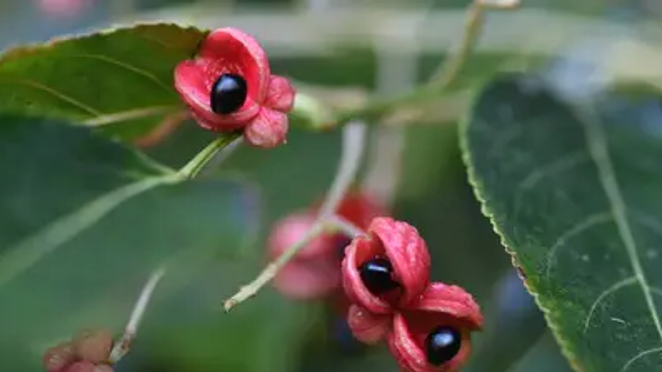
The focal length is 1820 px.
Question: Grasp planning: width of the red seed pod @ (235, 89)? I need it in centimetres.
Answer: 0.9 cm

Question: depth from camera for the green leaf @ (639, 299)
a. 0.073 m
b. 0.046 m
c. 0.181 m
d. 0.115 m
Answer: c.

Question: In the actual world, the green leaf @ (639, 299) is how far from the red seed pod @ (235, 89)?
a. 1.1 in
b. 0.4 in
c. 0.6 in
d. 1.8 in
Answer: d.

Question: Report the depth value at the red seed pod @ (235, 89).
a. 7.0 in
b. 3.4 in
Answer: a.

